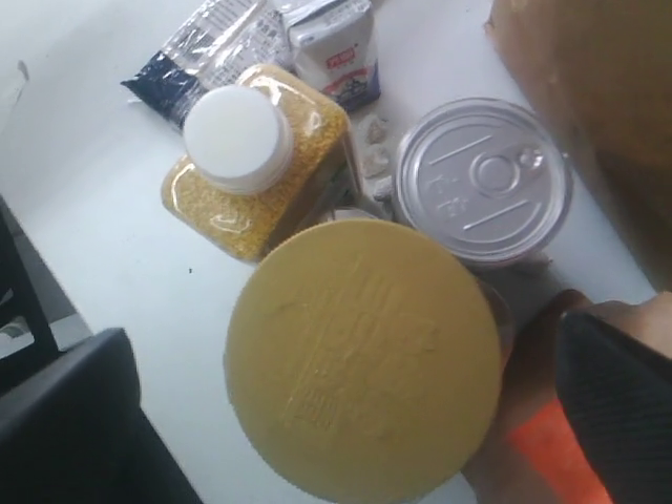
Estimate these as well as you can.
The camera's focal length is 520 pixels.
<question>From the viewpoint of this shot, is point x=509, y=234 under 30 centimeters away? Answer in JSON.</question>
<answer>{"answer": true}</answer>
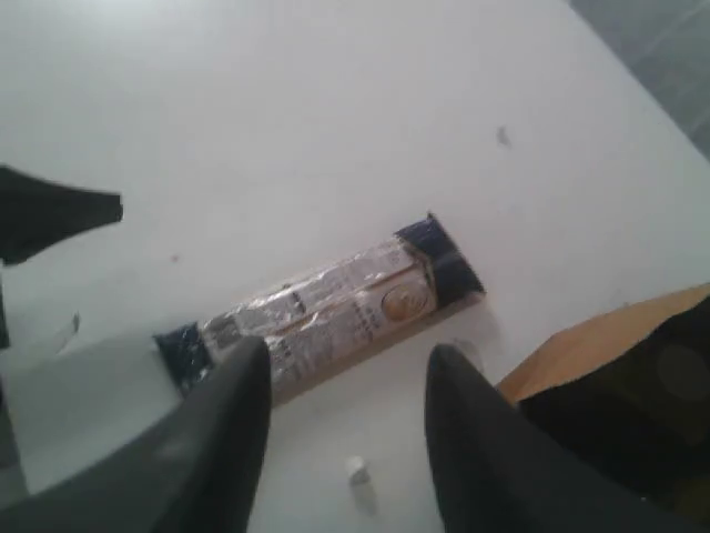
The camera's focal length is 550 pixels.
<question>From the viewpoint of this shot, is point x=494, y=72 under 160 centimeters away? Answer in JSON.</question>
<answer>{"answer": true}</answer>
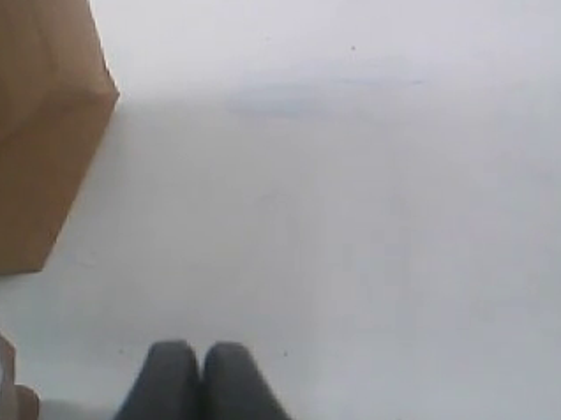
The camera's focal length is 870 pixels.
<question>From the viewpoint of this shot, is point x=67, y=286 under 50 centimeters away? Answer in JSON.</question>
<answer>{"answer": true}</answer>
